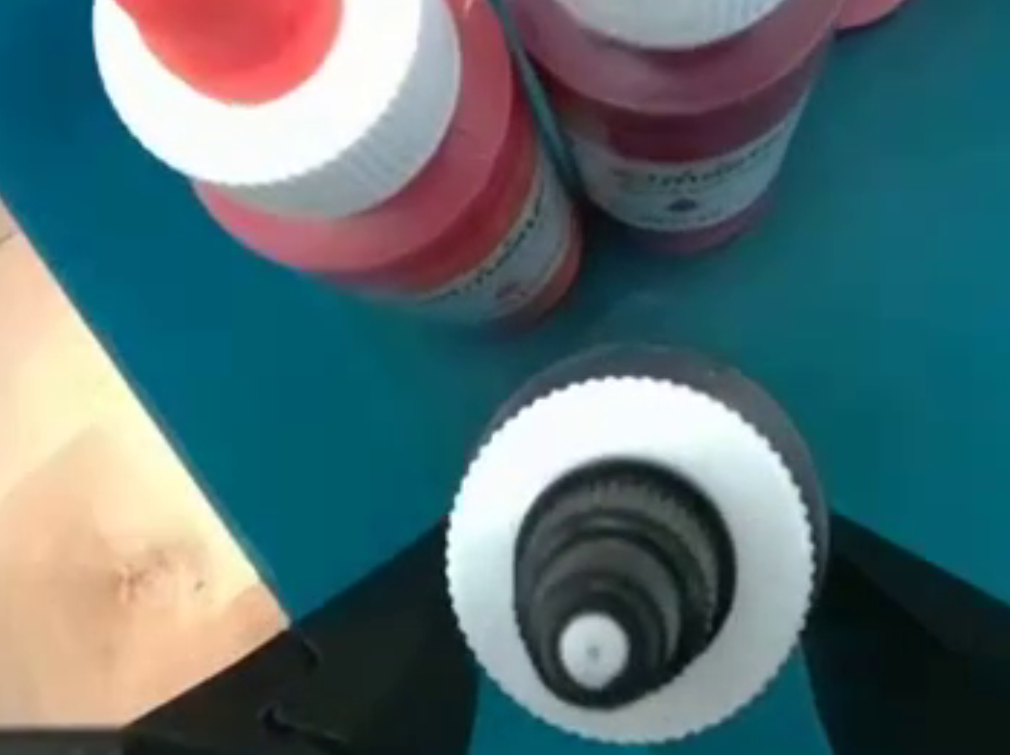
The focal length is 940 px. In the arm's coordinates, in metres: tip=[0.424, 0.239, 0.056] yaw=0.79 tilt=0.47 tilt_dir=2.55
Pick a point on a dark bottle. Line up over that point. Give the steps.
Dark bottle: pixel (632, 556)
Spot straight below the gripper: (648, 560)
Offset right in the picture ≈ -0.001 m
Offset up in the picture ≈ 0.004 m
Picture right, in the arm's axes = (cos(yaw), sin(yaw)) = (cos(0.79), sin(0.79)) = (0.704, 0.710)
Picture up, in the arm's axes = (-sin(yaw), cos(yaw)) = (-0.710, 0.704)
Move = offset right × picture right + offset up × picture up = -0.001 × (0.704, 0.710) + 0.004 × (-0.710, 0.704) = (-0.004, 0.002) m
Goal = tip + move = (0.424, 0.239) + (-0.004, 0.002) = (0.420, 0.241) m
Length of the move = √((-0.004)² + 0.002²) = 0.004 m
Lined up already (within 0.02 m)? 0.004 < 0.02, so yes
